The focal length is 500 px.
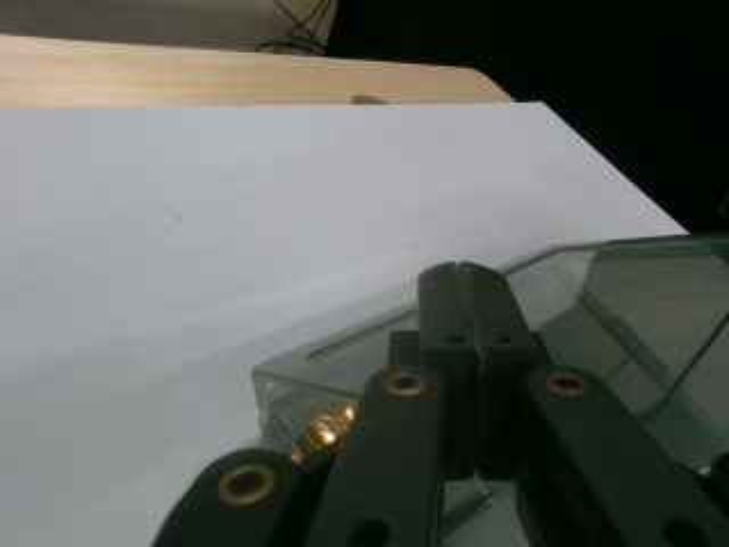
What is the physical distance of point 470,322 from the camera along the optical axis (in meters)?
0.09

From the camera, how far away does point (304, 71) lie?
0.45 metres

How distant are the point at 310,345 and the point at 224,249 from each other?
6.6cm

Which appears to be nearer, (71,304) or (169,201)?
(71,304)

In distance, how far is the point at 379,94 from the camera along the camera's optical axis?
18.71 inches

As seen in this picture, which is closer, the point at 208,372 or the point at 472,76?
the point at 208,372

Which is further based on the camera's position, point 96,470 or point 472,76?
point 472,76

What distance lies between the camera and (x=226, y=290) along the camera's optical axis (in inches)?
9.18

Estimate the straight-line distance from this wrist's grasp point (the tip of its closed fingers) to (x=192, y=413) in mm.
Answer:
123

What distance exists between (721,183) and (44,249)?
2.945 ft

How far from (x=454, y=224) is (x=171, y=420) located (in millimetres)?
220

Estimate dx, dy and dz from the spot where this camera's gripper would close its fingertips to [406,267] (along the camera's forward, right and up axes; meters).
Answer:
(0.178, 0.005, 0.011)

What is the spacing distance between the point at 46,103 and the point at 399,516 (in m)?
0.34

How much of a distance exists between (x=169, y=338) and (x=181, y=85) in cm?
22.9

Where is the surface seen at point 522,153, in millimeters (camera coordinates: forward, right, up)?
(461, 152, 115)

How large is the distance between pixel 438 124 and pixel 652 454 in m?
0.41

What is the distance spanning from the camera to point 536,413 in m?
0.06

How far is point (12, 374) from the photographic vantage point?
179mm

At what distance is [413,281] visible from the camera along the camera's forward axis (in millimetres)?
284

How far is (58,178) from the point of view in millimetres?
241

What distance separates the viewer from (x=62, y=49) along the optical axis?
341mm

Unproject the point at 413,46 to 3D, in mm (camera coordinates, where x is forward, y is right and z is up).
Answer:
(1385, 140, 640)

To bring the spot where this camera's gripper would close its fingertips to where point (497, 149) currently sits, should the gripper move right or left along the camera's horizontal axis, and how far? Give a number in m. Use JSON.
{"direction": "right", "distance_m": 0.103}

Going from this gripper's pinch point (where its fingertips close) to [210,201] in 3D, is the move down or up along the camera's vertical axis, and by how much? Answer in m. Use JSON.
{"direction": "up", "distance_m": 0.045}

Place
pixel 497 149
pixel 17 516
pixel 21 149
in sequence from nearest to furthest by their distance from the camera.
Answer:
pixel 17 516 < pixel 21 149 < pixel 497 149

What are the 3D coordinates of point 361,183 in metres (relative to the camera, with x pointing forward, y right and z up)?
(0.329, -0.001, 0.060)

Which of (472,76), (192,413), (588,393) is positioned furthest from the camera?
(472,76)
